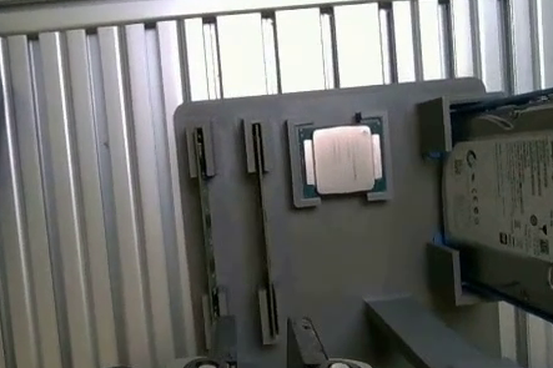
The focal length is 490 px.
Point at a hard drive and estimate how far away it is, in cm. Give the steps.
Pixel: (534, 162)
Endpoints: (532, 96), (532, 309)
Apparent size = 309 - 96 = 213 px
Actual size ≈ 10.4 cm
Distance = focal length · actual size / apparent size = 490 · 10.4 / 213 = 23.9 cm
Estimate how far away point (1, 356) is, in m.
0.34
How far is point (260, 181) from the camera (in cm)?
31.1
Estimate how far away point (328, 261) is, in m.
0.33
